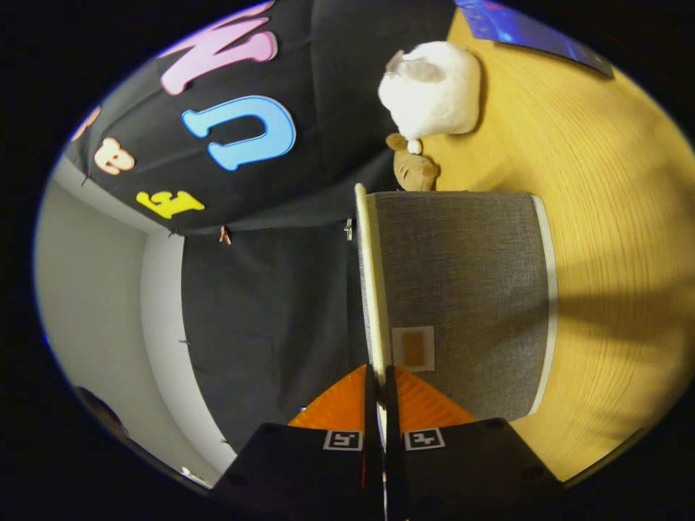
1. How far does the camera sit from the small brown plush toy located at [415, 171]?
A) 151 mm B) 270 mm C) 85 mm D) 482 mm
D) 482 mm
2. What's the distance between the surface at [502, 223] and the small brown plush toy located at [415, 171]?
A) 373 mm B) 215 mm
A) 373 mm
3. What's the range from the camera to the grey fabric storage box located at [470, 289]?
A) 245 mm B) 157 mm C) 101 mm
B) 157 mm
4. Which is farther from the spot the photo was taken from, the surface at [428, 165] or the surface at [287, 214]?
A) the surface at [287, 214] B) the surface at [428, 165]
A) the surface at [287, 214]
5. Along the viewing direction, how far away is the surface at [377, 113]?
A) 520 mm B) 237 mm
A) 520 mm
6. Figure out whether the surface at [451, 207] or the surface at [276, 278] is nearer the camera.
A) the surface at [451, 207] B) the surface at [276, 278]
A) the surface at [451, 207]
